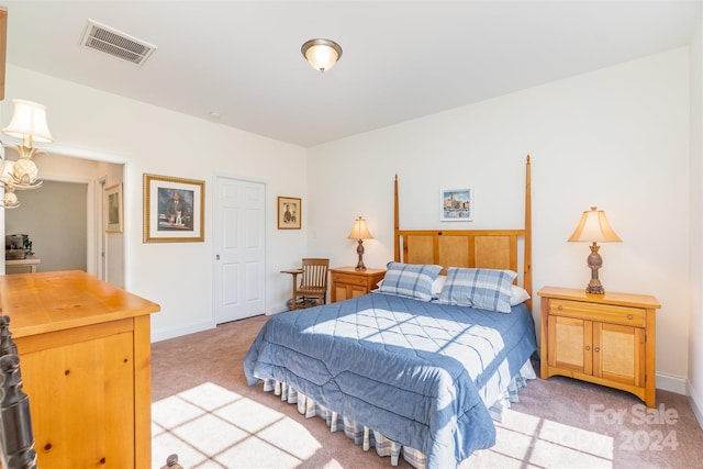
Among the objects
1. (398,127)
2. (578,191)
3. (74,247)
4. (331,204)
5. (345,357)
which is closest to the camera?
(345,357)

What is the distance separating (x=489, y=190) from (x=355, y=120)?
187 cm

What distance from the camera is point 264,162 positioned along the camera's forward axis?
16.2 ft

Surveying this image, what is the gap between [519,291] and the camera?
10.1 ft

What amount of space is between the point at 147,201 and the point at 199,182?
65cm

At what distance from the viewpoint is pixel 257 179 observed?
15.9ft

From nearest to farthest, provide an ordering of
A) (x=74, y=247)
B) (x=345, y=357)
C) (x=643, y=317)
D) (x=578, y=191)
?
(x=345, y=357), (x=643, y=317), (x=578, y=191), (x=74, y=247)

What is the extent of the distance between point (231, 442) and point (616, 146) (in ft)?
12.4

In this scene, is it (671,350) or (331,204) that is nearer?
(671,350)

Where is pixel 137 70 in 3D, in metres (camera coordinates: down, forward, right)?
(-1.47, 2.95, -1.92)

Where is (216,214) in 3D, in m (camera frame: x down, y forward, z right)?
(-0.27, 4.45, -1.83)

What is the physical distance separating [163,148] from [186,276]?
156 centimetres

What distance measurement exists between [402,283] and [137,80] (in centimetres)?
329

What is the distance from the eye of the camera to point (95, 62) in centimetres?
281

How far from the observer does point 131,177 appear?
3645 mm

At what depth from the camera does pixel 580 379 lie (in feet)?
8.70

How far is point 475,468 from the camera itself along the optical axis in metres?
1.75

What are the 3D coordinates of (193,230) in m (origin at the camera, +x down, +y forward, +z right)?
(-0.06, 4.18, -2.01)

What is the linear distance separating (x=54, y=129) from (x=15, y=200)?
151cm

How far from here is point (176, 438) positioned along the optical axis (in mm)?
2043

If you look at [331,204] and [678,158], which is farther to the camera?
[331,204]

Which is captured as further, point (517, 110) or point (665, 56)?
point (517, 110)

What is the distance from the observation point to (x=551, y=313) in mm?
2762
